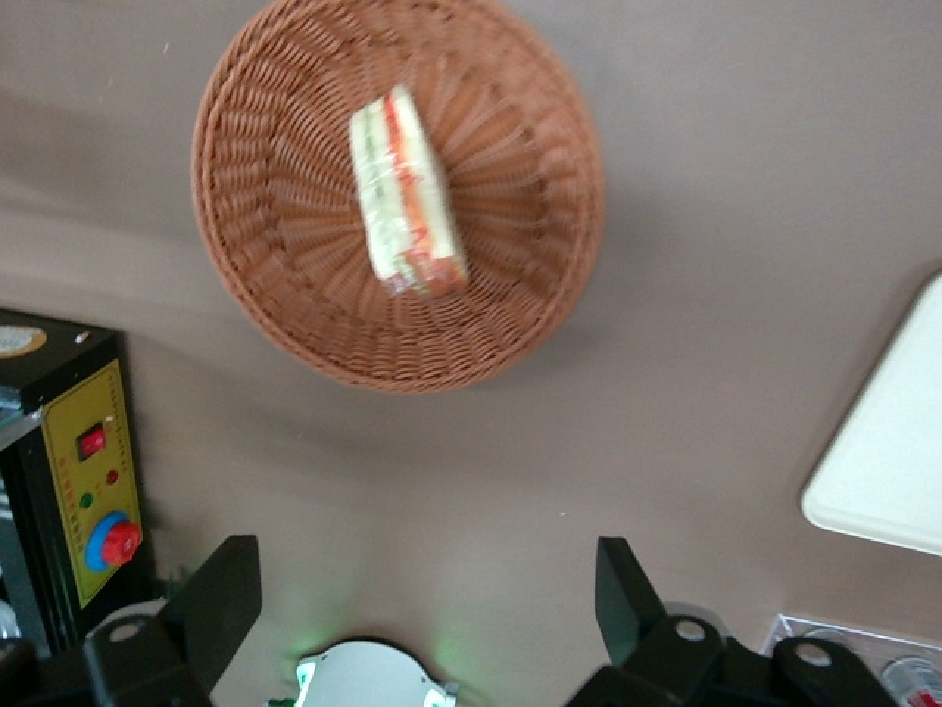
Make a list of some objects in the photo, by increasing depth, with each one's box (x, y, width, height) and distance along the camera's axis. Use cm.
- wrapped sandwich: [349, 85, 119, 211], 34.4 cm
- brown wicker basket: [193, 0, 410, 393], 41.6 cm
- white cutting board: [802, 274, 140, 281], 51.3 cm
- black and yellow control box: [0, 309, 155, 345], 51.7 cm

